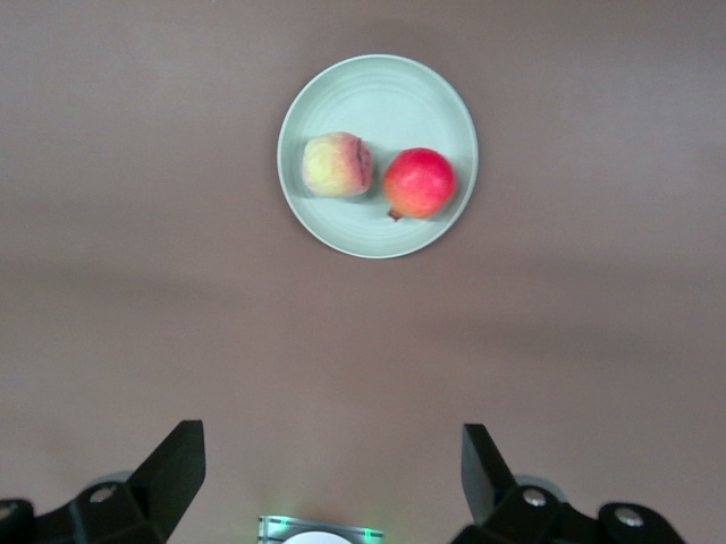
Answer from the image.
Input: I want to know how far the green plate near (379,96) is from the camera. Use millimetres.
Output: 501 mm
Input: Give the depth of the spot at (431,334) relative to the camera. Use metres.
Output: 0.586 m
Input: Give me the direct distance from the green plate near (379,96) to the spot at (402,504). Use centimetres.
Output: 58.5 cm
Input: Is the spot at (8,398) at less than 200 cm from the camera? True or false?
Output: True
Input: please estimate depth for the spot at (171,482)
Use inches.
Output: 4.9 in
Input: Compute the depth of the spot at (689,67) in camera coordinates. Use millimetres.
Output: 478 mm
